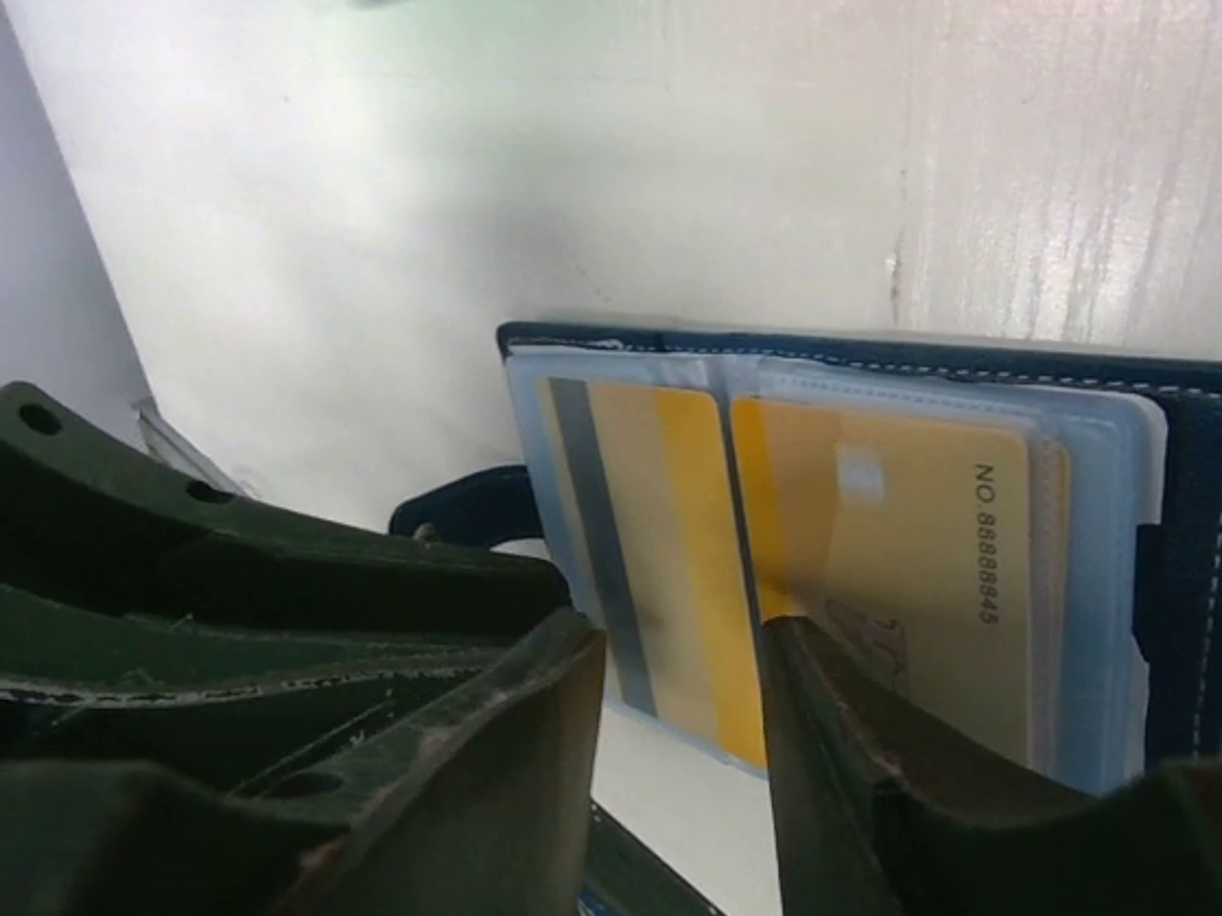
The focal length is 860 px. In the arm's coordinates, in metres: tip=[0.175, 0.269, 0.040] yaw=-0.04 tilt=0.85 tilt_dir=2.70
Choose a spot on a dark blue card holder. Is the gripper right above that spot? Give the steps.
Dark blue card holder: at (1192, 556)
Where the gripper would land: (760, 576)
Offset right in the picture ≈ 0.066 m
Offset up in the picture ≈ 0.036 m
Picture right, in the arm's axes = (cos(yaw), sin(yaw)) = (cos(-0.04), sin(-0.04)) = (0.999, -0.040)
Picture up, in the arm's axes = (-sin(yaw), cos(yaw)) = (0.040, 0.999)
Move = offset right × picture right + offset up × picture up = 0.066 × (0.999, -0.040) + 0.036 × (0.040, 0.999) = (0.067, 0.033) m
Goal = tip + move = (0.175, 0.269) + (0.067, 0.033) = (0.242, 0.302) m
Length of the move = √(0.067² + 0.033²) = 0.075 m
Lined up (within 0.02 m)? 0.075 ≥ 0.02, so no
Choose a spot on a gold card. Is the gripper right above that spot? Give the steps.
Gold card: at (886, 519)
Where the gripper would land: (760, 576)
Offset right in the picture ≈ 0.025 m
Offset up in the picture ≈ 0.025 m
Picture right, in the arm's axes = (cos(yaw), sin(yaw)) = (cos(-0.04), sin(-0.04)) = (0.999, -0.040)
Picture up, in the arm's axes = (-sin(yaw), cos(yaw)) = (0.040, 0.999)
Move = offset right × picture right + offset up × picture up = 0.025 × (0.999, -0.040) + 0.025 × (0.040, 0.999) = (0.026, 0.024) m
Goal = tip + move = (0.175, 0.269) + (0.026, 0.024) = (0.201, 0.293) m
Length of the move = √(0.026² + 0.024²) = 0.035 m
Lined up (within 0.02 m)? 0.035 ≥ 0.02, so no
